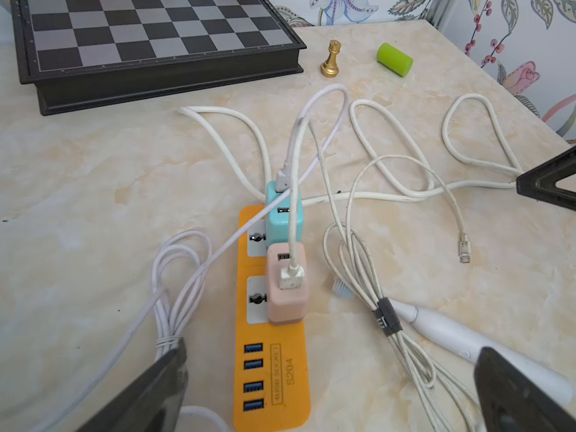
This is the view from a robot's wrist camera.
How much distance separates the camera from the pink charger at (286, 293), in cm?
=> 19.1cm
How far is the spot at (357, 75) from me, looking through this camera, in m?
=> 0.454m
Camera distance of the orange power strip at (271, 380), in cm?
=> 20.3cm
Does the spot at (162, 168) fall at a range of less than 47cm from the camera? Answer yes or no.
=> yes
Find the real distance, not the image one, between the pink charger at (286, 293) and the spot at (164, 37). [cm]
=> 35.0cm
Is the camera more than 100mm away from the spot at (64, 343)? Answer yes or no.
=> yes
